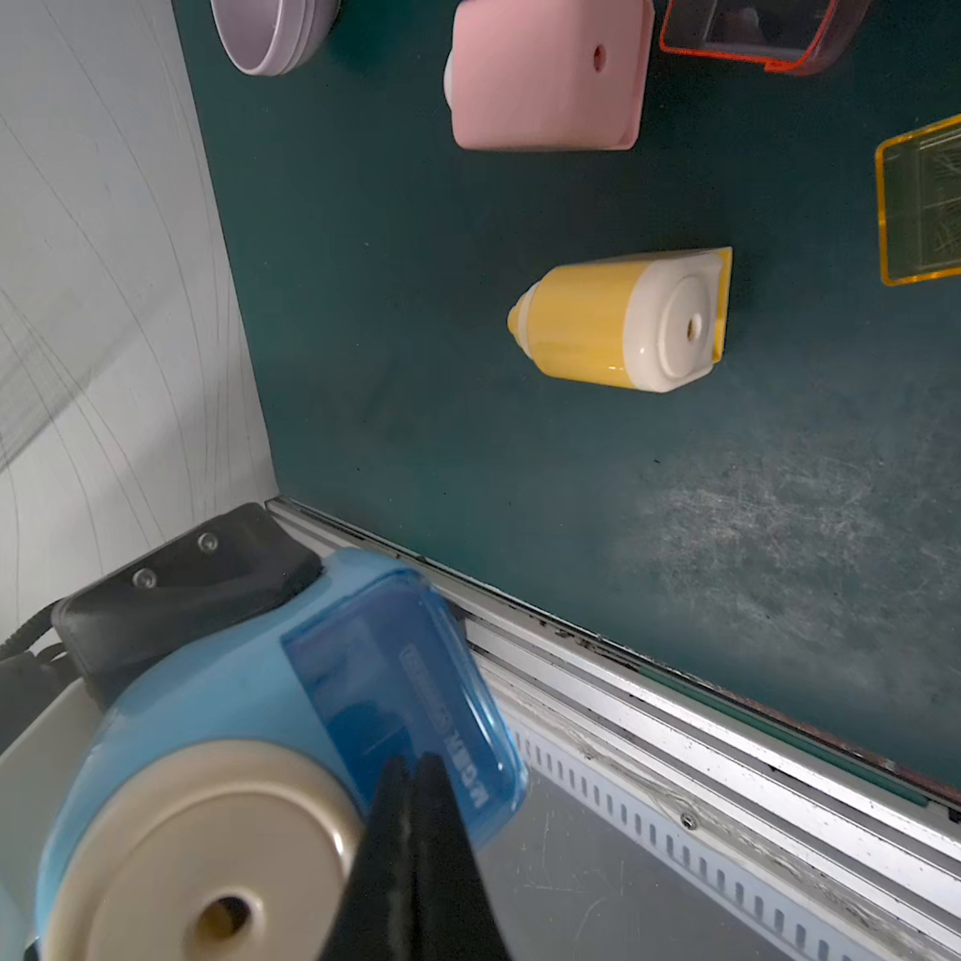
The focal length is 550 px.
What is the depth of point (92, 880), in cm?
8.1
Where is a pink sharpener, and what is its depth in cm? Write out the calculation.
Location: (546, 66)
Opposite edges: (445, 75), (644, 75)
Size in the image = 644 - 445 = 199 px
True size ≈ 8.4 cm
Distance from the camera = focal length · true size / size in the image = 550 · 8.4 / 199 = 23.2 cm
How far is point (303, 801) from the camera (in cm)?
8.5
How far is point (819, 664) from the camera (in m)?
0.263
